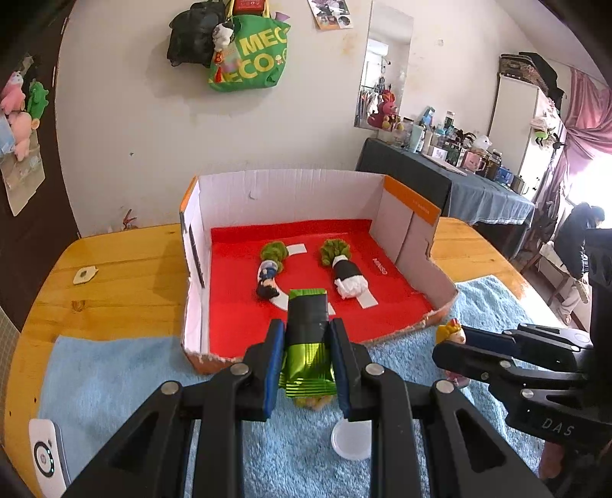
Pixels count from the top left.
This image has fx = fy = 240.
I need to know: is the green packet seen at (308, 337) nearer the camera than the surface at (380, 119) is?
Yep

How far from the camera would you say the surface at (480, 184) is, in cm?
85.3 cm

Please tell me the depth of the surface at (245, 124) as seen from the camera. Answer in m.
0.981 m

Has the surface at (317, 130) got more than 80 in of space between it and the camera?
Nope

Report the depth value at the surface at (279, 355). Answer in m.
0.095 m

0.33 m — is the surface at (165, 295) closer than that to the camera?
Yep

